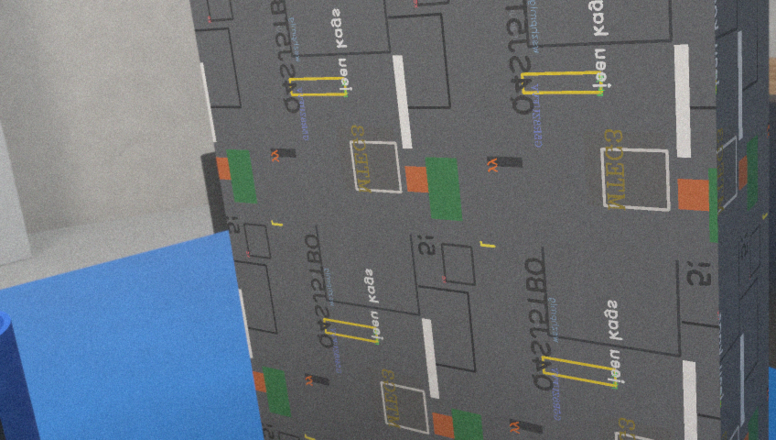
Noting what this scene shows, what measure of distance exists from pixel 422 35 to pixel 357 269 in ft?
0.293

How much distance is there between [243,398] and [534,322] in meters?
0.301

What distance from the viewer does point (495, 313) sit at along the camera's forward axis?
0.300 meters

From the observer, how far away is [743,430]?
0.288 metres

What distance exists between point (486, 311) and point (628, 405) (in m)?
0.053

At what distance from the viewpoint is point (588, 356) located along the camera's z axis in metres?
0.284

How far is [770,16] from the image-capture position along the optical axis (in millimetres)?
4088

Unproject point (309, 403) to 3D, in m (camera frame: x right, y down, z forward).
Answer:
(-0.031, 0.073, 0.365)

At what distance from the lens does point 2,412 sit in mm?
410

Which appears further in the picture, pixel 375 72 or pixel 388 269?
pixel 388 269

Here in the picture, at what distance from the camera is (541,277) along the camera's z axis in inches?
11.25

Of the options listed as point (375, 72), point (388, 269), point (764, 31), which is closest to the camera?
point (764, 31)

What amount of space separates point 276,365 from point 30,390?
0.301m

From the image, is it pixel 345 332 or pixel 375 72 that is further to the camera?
pixel 345 332

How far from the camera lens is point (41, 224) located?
3639 mm

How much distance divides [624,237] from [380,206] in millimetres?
87

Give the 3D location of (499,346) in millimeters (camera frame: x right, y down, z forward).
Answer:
(37, 41, 303)

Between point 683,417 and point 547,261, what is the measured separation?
60mm

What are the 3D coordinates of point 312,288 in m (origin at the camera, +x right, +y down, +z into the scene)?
(-0.028, 0.026, 0.345)

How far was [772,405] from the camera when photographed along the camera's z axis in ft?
1.556

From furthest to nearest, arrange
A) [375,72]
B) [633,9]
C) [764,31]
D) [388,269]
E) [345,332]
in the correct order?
[345,332], [388,269], [375,72], [764,31], [633,9]

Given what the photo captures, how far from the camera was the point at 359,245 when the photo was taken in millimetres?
325

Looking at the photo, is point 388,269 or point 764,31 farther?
point 388,269
